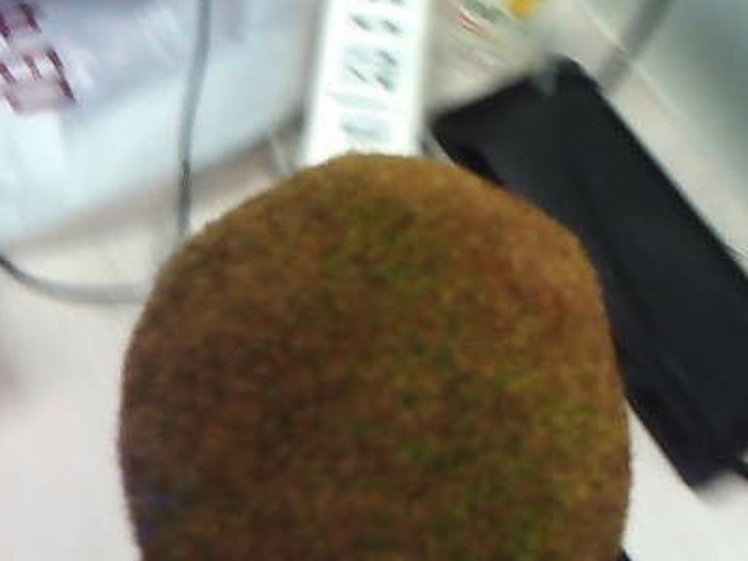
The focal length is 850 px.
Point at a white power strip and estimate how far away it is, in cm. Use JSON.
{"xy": [364, 102], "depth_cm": 44.6}
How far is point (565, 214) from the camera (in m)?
0.488
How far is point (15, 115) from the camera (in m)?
0.411
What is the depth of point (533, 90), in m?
0.526
